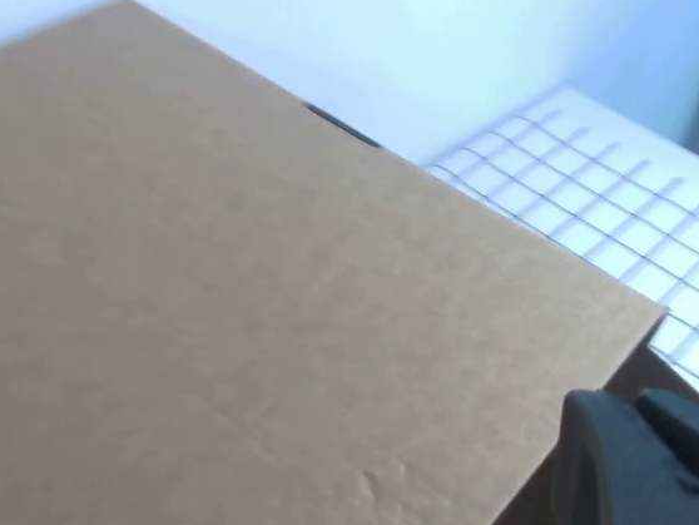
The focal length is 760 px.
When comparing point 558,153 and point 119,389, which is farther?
point 558,153

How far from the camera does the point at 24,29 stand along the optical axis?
436 millimetres

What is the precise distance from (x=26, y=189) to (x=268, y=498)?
7.14 inches

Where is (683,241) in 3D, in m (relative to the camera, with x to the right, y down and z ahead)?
(0.371, -0.023, 0.860)

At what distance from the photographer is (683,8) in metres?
1.114

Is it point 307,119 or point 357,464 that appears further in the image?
point 307,119

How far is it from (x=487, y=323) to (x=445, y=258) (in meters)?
0.038

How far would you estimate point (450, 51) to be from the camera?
77.8cm

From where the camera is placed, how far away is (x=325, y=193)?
343 millimetres

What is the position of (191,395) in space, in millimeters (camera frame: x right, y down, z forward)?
(-56, 47, 268)

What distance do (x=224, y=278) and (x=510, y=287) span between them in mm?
116

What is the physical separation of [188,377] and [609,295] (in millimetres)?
171

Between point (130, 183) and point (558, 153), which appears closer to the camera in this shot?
point (130, 183)

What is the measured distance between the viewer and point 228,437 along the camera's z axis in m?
0.258

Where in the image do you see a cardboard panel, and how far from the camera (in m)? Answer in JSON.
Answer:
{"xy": [251, 315], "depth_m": 0.294}

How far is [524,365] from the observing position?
0.286 m

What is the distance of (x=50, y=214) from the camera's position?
0.324 meters

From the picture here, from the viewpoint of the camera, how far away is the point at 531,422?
10.59 inches
